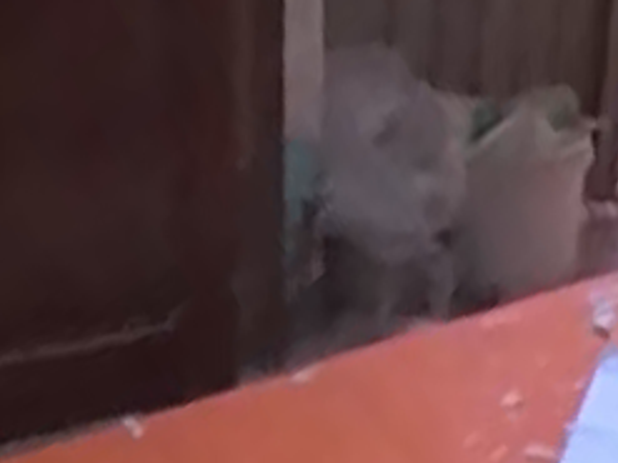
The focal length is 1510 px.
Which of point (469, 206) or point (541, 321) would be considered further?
point (469, 206)

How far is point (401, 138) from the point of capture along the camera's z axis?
201.5 cm

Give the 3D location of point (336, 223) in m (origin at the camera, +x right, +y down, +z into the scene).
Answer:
(0.037, -0.010, 1.996)

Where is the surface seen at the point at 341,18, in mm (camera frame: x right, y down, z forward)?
(46, -293, 2100)

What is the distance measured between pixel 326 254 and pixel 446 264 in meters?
0.205

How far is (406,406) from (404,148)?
1193 mm

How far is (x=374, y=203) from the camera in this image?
201.4 cm

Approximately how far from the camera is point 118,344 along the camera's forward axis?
6.374ft

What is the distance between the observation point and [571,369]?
0.890 metres

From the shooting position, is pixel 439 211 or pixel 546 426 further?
pixel 439 211

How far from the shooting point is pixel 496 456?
812mm

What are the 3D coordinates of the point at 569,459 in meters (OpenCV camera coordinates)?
(0.139, 0.122, 0.795)

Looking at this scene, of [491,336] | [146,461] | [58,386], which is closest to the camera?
[146,461]

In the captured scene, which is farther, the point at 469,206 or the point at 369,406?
the point at 469,206

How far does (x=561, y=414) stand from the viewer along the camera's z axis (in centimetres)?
85.2

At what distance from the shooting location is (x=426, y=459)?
0.802 metres

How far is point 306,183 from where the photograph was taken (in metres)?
1.935

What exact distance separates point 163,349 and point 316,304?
0.706ft

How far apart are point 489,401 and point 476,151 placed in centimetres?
123.8

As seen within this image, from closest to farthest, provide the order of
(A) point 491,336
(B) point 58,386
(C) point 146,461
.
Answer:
(C) point 146,461
(A) point 491,336
(B) point 58,386

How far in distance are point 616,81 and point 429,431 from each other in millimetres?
1696

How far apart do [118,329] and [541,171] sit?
25.42 inches

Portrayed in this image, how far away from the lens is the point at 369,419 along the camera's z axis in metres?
0.835
